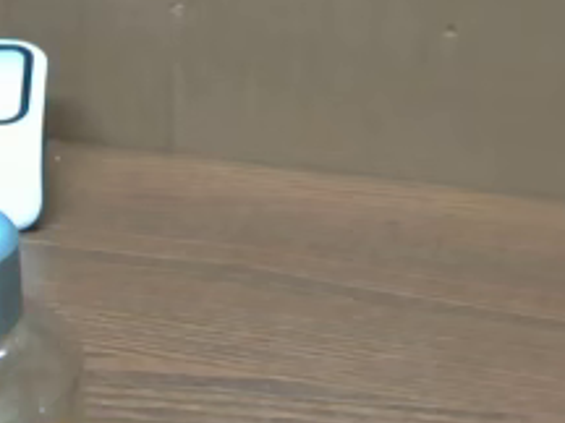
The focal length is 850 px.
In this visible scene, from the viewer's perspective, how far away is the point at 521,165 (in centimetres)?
61.3

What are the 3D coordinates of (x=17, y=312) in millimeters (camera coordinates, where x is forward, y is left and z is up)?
(205, 65, -24)

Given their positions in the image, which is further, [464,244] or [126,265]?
[464,244]

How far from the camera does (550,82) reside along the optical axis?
0.58 meters

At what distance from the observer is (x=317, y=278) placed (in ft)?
1.64

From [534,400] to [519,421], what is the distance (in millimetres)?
18

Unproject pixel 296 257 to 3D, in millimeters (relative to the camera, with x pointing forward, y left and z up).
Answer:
(522, -8, -28)

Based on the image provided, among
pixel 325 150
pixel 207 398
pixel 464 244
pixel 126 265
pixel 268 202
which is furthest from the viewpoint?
pixel 325 150

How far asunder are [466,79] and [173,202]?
0.22 metres

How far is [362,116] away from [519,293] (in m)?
0.18

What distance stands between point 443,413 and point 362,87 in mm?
278

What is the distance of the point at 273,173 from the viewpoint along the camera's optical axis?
0.63 meters

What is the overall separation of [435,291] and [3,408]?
0.33 metres

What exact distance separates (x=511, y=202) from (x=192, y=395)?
31.4 centimetres

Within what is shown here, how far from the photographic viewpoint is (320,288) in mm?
492

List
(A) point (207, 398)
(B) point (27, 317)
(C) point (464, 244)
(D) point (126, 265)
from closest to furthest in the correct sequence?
(B) point (27, 317) < (A) point (207, 398) < (D) point (126, 265) < (C) point (464, 244)

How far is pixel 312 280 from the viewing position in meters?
0.50

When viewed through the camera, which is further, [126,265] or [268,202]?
[268,202]

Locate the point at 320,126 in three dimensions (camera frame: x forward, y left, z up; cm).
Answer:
(62.5, -2.7, 6.3)

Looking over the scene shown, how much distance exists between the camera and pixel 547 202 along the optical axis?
0.62m

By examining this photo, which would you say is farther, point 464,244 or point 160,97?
point 160,97

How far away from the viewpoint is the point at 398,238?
1.813 feet

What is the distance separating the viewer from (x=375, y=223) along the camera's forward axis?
570mm
